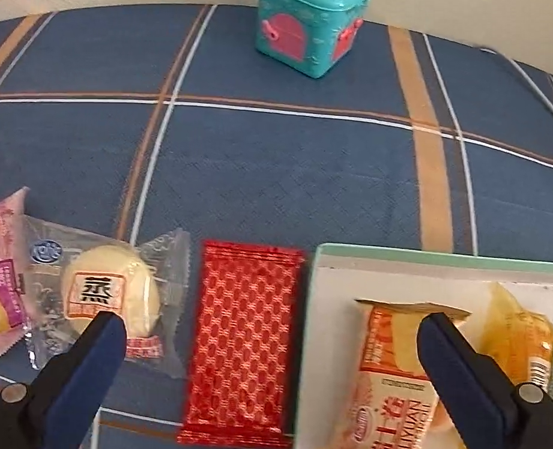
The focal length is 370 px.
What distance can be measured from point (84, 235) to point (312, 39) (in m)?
0.217

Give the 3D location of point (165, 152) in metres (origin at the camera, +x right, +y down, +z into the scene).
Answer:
(-0.078, -0.051, 0.249)

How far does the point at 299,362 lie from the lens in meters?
0.193

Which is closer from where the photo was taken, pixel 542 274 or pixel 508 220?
pixel 542 274

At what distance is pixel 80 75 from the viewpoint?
27.9 cm

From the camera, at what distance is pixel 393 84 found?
0.991 feet

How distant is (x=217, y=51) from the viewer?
303mm

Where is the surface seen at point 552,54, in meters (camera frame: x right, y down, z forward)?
(0.361, -0.217, 0.341)

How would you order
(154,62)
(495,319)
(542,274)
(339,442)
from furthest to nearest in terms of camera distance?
(154,62), (542,274), (495,319), (339,442)

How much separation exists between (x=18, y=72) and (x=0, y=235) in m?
0.205

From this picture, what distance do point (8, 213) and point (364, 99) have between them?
0.282 metres

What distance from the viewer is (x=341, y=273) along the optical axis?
22.3cm

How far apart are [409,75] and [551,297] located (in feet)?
0.765

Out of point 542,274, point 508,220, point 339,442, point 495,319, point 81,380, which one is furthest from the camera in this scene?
point 508,220

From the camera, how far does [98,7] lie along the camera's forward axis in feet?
1.089

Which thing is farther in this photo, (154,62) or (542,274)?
(154,62)

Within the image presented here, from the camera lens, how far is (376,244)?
0.768 feet

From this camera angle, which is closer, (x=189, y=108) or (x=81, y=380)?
(x=81, y=380)

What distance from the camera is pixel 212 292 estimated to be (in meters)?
0.207

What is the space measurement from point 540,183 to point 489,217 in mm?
86

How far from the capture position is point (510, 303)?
0.182 metres

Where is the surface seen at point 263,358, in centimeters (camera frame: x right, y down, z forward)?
(-0.7, 7.2, 19.0)

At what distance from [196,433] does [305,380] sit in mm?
67
